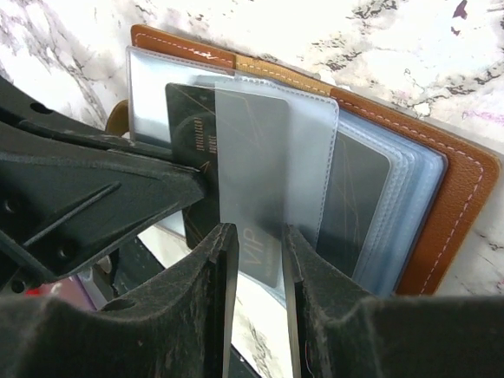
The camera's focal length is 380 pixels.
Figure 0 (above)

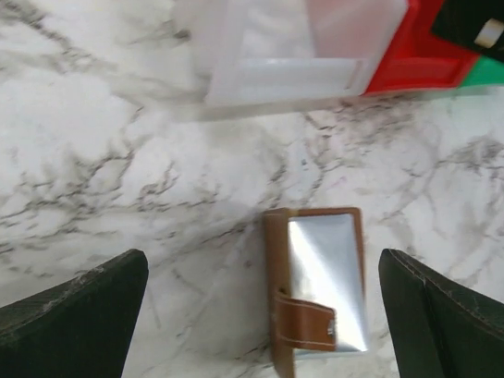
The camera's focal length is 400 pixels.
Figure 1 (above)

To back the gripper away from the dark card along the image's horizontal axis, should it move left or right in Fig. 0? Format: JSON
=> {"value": "left"}
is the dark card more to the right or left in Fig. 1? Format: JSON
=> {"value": "right"}
